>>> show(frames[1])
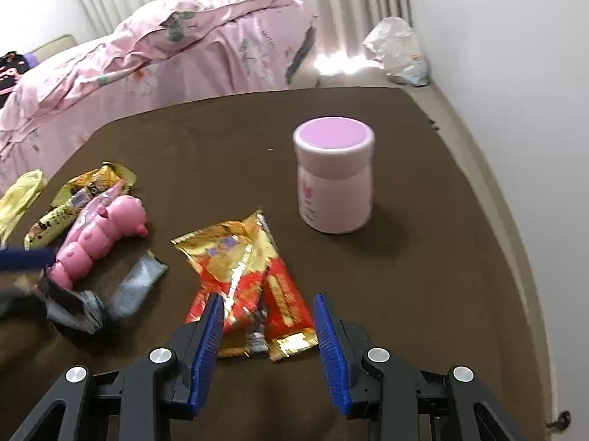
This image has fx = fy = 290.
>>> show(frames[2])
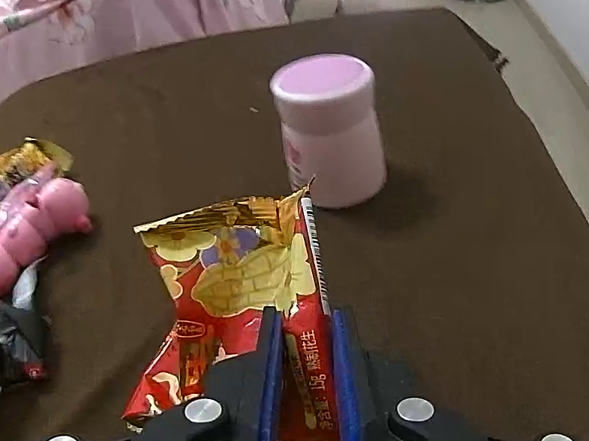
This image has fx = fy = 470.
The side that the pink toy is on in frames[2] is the left.
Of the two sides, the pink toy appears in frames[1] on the left.
